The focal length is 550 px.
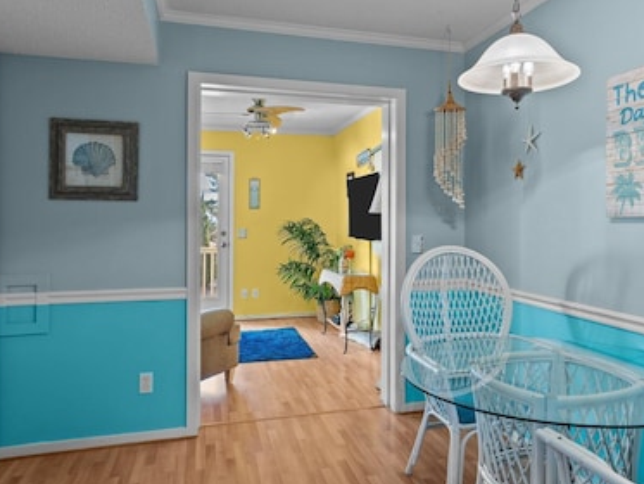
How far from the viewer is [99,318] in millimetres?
3104

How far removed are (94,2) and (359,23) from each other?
151cm

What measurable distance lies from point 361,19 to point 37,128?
1.87 m

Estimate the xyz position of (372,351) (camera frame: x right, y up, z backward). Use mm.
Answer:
(491, -1038, -5183)

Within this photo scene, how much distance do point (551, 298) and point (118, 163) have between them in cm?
242

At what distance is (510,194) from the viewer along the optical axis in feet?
9.91

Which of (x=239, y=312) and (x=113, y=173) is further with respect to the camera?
(x=239, y=312)

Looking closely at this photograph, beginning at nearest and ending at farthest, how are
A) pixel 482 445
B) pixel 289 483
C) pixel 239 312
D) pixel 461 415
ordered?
pixel 482 445 < pixel 461 415 < pixel 289 483 < pixel 239 312

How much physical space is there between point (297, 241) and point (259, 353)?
6.08 ft

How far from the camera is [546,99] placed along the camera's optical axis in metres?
2.68

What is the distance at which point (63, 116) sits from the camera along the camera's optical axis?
303cm

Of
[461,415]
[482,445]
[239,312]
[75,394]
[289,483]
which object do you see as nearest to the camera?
[482,445]

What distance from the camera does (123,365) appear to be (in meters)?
3.14

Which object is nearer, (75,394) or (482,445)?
(482,445)

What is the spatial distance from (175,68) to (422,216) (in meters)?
1.73

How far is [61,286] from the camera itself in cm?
306

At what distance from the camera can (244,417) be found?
3.48 metres

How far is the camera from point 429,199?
11.5ft

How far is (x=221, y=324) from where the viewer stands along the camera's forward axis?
12.9 feet

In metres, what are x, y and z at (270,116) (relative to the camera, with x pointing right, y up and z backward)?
(-0.43, 1.09, -4.78)

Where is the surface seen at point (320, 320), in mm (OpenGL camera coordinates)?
(2, -960, -6745)

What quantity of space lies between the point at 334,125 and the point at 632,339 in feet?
16.0

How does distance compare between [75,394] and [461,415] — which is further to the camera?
[75,394]
